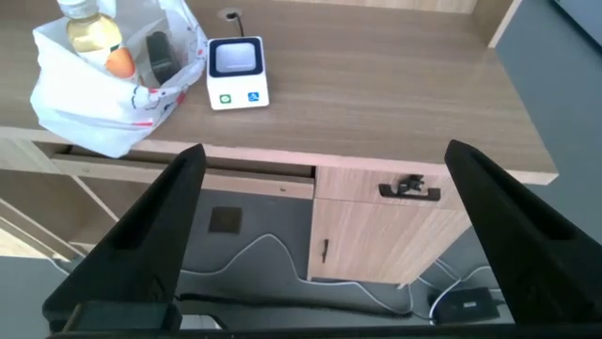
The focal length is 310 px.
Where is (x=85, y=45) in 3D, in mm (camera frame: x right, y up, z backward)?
(-278, 160, -401)

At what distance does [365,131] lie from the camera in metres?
0.501

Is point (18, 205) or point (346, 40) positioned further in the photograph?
point (18, 205)

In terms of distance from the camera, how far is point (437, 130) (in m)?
0.505

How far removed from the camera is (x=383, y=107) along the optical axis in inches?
21.15

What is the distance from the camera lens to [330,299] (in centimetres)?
102.3

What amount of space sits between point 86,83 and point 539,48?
2634mm

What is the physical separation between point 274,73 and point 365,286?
80.2cm

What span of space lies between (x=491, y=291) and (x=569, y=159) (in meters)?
0.928

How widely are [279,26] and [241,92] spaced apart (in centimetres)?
28.6

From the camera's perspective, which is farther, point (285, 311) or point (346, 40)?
point (285, 311)

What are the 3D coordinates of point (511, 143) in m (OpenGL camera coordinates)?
(0.345, 0.039, -0.490)

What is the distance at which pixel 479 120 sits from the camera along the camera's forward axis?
1.711 feet

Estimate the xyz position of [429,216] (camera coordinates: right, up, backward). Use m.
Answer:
(0.260, -0.095, -0.604)

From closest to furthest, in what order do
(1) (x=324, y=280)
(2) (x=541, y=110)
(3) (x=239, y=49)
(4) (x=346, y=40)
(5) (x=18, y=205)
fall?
(3) (x=239, y=49) < (4) (x=346, y=40) < (5) (x=18, y=205) < (1) (x=324, y=280) < (2) (x=541, y=110)

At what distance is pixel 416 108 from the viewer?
53.7 cm

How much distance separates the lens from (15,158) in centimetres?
58.3

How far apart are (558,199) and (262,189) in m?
1.450

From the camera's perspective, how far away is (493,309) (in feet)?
3.230

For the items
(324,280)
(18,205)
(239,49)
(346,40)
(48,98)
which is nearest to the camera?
(48,98)

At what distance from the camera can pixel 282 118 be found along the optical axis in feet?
1.688

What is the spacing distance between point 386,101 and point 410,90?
6.0 cm

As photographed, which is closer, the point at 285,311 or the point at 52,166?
the point at 52,166
